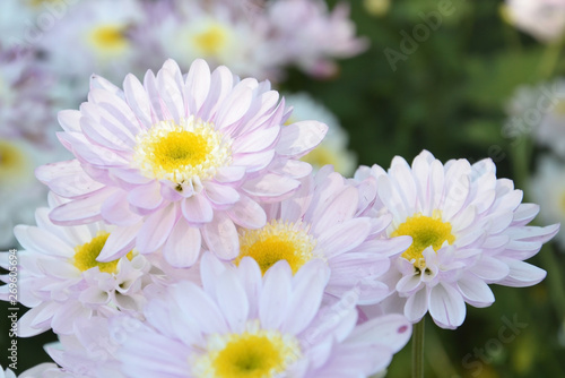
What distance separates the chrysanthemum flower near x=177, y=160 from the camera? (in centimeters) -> ~29.1 centimeters
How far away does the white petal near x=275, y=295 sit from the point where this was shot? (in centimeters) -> ~25.6 centimeters
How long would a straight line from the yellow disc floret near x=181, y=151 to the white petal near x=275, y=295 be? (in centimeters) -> ~5.1 centimeters
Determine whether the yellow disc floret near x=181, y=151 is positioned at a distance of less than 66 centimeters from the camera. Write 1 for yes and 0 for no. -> 1
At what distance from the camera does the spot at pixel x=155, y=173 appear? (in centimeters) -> ~28.7 centimeters
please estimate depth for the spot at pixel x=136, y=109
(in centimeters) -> ~29.4 centimeters
